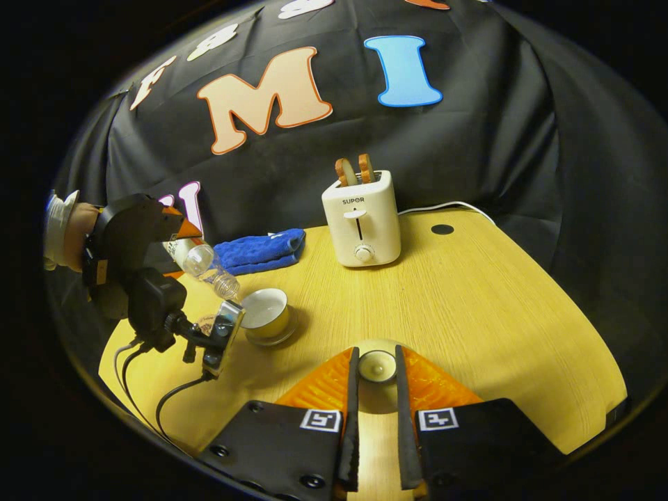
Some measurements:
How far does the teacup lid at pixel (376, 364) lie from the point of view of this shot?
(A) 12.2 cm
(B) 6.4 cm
A
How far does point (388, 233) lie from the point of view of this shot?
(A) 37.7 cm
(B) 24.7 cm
A
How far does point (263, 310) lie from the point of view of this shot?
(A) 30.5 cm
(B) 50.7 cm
A
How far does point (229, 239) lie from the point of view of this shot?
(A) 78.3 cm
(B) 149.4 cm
A
